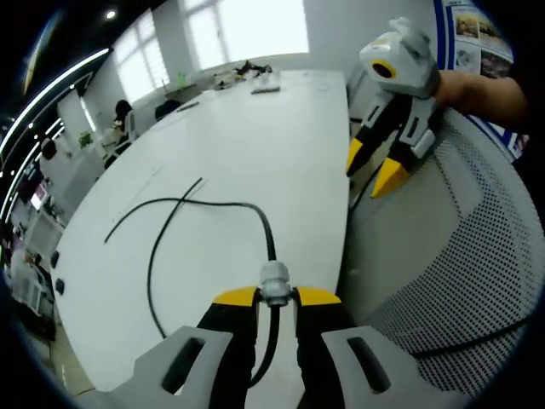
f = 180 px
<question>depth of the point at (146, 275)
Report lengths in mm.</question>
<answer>Roughly 268 mm.</answer>
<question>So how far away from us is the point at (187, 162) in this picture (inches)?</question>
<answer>Roughly 19.4 in.</answer>
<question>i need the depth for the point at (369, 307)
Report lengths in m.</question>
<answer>Roughly 0.199 m.</answer>
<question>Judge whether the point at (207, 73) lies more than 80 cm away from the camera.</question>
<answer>Yes.</answer>
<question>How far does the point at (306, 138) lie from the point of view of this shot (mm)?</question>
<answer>Roughly 479 mm.</answer>
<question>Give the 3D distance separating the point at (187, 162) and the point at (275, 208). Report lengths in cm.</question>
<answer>Roughly 34.1 cm.</answer>
